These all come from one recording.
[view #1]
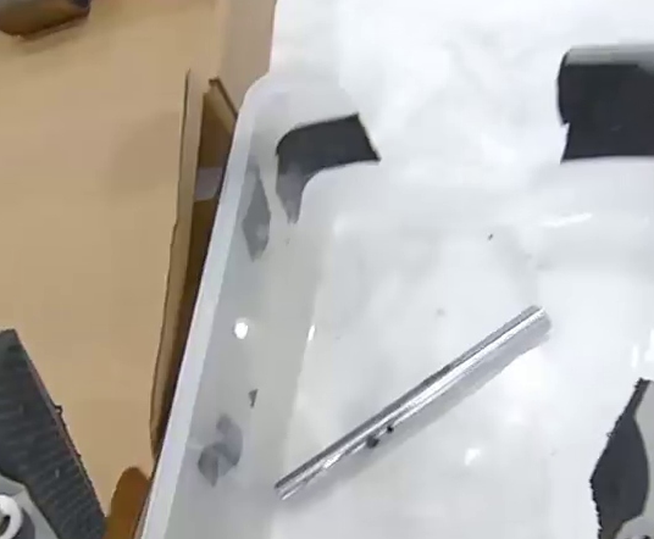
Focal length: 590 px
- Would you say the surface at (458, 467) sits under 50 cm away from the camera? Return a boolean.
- True
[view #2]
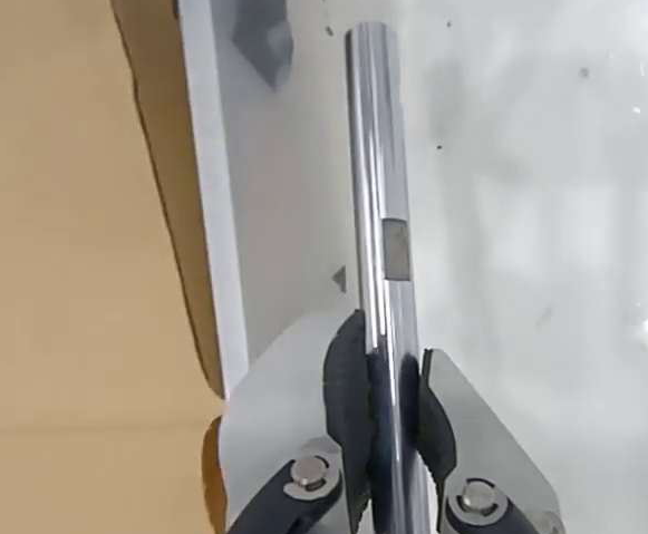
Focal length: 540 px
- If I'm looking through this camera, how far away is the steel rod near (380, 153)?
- It's 13.6 cm away.
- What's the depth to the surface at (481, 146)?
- It's roughly 19.9 cm from the lens.
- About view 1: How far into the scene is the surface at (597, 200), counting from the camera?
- Its depth is about 30.7 cm.
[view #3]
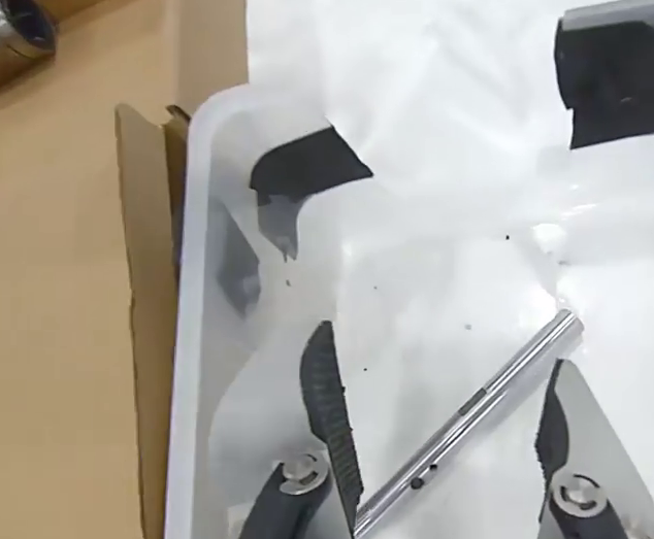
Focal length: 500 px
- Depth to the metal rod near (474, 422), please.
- Looks like 20.9 cm.
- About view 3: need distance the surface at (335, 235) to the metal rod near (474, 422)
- Somewhere around 12.3 cm.
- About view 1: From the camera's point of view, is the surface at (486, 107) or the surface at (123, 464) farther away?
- Farther: the surface at (486, 107)
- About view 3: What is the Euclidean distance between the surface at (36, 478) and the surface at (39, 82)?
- Somewhere around 31.5 cm.
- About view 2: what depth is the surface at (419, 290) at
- I'd say 21.2 cm.
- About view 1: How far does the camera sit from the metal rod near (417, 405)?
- Estimated at 27.7 cm.
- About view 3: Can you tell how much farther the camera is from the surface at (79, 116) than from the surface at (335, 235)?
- It's 12.6 cm deeper.
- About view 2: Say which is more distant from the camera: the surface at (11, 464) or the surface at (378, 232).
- Looks like the surface at (11, 464).
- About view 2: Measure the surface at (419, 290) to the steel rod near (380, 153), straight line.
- 8.7 cm
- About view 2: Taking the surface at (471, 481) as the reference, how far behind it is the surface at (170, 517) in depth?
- Around 12.9 cm, I think.
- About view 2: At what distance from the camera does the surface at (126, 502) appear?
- Depth: 23.4 cm.
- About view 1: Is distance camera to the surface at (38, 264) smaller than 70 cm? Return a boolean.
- True
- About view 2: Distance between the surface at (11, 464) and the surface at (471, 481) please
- Around 29.3 cm.
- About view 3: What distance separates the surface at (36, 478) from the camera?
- Roughly 23.4 cm.
